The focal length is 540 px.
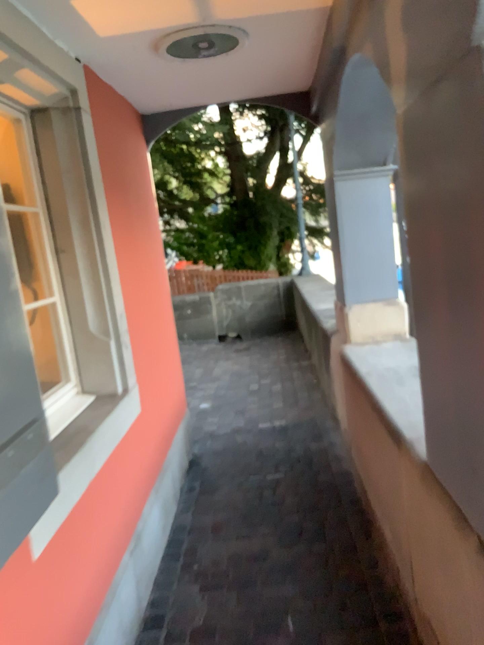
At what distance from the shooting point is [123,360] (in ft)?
7.95

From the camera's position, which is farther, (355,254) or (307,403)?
(307,403)

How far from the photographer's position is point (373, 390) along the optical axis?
2227 millimetres

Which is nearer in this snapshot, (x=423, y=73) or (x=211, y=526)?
(x=423, y=73)

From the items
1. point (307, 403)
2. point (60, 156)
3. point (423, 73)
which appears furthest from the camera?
point (307, 403)

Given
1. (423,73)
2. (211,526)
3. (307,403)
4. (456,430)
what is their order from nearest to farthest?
(423,73) → (456,430) → (211,526) → (307,403)

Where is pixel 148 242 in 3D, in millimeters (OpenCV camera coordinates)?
(-476, -381, 2811)

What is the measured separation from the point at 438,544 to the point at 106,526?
1.11m

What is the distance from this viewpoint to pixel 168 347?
3373mm

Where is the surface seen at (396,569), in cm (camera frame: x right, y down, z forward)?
(54, 88, 188)

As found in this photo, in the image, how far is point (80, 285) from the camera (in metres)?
2.24

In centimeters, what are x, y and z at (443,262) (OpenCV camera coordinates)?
(43, -11, 115)

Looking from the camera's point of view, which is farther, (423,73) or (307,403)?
(307,403)

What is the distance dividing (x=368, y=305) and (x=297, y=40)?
1.43 m

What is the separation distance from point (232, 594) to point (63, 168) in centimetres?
183

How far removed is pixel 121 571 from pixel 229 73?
7.33 feet

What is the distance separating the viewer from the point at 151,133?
3.19 meters

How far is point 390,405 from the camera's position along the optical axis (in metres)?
2.05

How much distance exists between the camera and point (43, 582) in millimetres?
1398

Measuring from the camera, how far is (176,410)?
11.3 ft

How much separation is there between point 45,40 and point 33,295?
3.23ft

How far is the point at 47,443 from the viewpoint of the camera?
57.7 inches

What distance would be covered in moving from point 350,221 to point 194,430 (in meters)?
1.97
